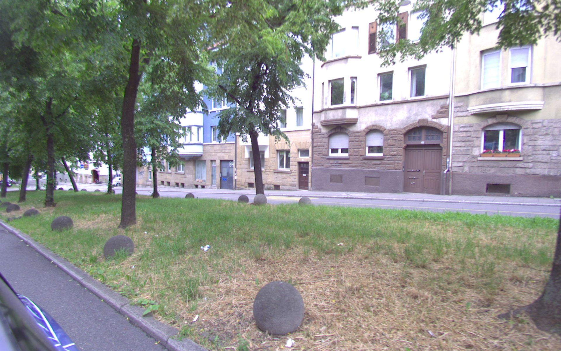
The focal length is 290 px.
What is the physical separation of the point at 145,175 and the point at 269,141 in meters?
23.1

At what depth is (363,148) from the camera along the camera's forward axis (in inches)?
741

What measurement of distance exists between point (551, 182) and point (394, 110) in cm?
794

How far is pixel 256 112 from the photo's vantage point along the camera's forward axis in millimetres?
11827

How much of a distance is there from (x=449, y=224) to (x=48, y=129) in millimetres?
15191

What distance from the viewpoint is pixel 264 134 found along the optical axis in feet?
34.3

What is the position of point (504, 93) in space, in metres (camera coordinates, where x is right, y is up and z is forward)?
(10.72, 3.69, 13.67)

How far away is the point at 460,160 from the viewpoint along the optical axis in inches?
602

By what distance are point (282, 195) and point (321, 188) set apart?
2.96 metres

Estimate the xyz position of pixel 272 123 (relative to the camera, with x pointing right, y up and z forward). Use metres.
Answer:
(-0.13, 1.85, 10.91)

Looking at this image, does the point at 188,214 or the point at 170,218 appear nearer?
the point at 170,218

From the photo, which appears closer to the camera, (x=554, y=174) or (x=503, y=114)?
(x=554, y=174)

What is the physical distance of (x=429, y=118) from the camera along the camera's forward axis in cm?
1626

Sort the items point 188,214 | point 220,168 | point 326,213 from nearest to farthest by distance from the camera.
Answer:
point 326,213, point 188,214, point 220,168

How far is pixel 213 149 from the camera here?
29396 mm

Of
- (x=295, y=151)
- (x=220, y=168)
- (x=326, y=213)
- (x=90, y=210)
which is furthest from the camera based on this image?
(x=220, y=168)

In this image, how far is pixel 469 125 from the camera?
49.1 feet

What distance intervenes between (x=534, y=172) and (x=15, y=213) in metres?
23.2

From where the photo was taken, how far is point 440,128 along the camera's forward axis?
1588 cm

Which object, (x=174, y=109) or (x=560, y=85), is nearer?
(x=174, y=109)

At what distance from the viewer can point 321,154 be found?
2091 cm

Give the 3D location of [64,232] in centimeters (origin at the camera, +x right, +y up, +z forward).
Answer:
(-524, -138, 721)

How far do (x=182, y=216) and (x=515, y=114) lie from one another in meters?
15.6
